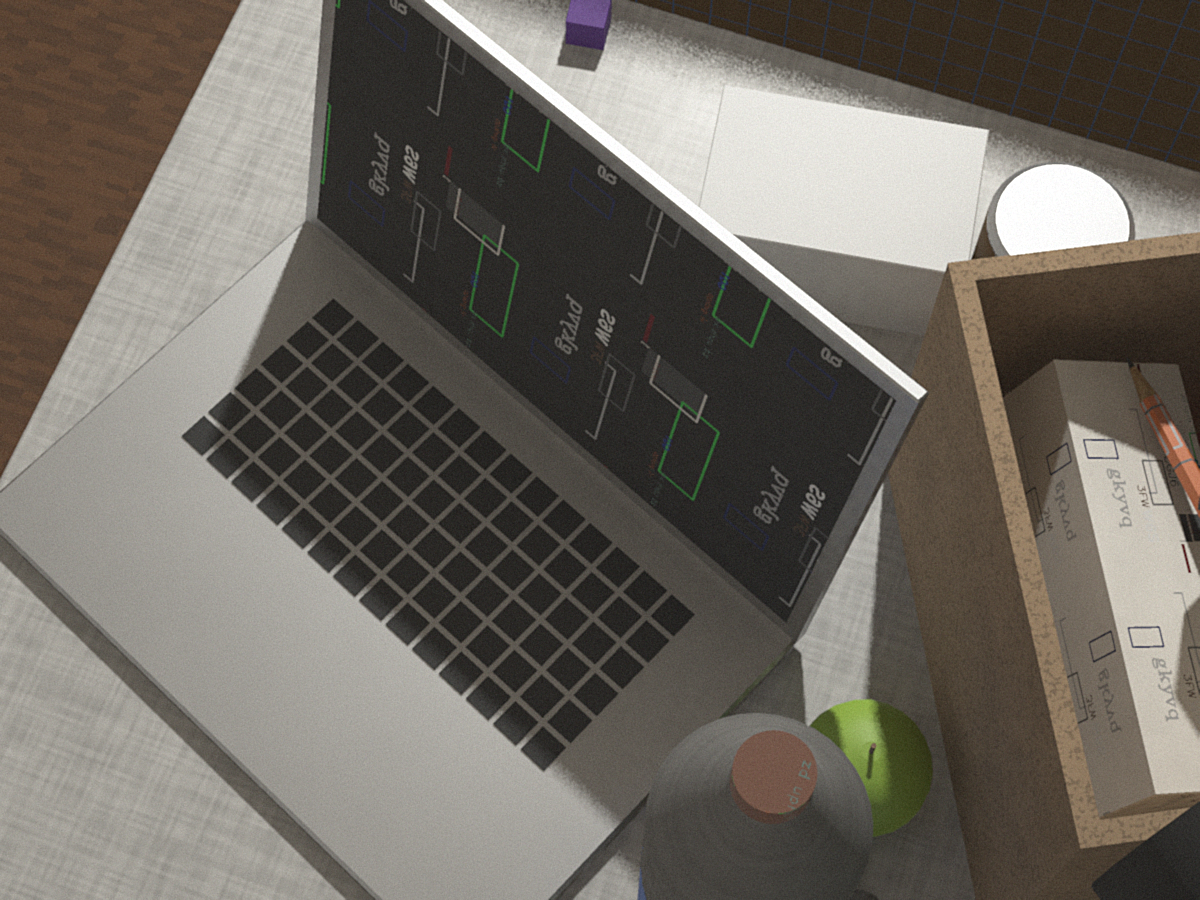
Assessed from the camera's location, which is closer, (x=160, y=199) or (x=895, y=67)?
(x=160, y=199)

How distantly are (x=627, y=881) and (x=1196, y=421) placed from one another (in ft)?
1.252

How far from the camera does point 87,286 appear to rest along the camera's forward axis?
2174 mm

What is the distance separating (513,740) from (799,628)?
0.153 metres

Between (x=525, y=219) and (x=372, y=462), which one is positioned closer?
(x=525, y=219)

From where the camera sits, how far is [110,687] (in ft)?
3.592

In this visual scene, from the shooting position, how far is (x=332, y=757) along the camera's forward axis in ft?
3.506

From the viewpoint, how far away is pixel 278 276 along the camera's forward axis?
1.173 m

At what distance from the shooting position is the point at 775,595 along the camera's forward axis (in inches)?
42.49

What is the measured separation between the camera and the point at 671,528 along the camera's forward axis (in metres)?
1.112

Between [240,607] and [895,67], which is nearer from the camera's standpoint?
[240,607]

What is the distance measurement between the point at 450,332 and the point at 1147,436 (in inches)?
14.65

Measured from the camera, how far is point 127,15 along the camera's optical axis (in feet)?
7.549

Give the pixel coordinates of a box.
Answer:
[846, 200]

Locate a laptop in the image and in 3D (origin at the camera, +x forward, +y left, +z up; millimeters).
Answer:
(469, 477), at (1126, 68, -14)

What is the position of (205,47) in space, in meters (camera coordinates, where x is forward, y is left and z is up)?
(2.286, 0.417, 0.426)

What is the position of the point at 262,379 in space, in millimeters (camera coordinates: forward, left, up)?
(1148, 179, 37)

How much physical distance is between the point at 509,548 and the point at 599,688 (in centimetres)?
8.8

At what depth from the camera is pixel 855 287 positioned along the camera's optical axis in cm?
113.8
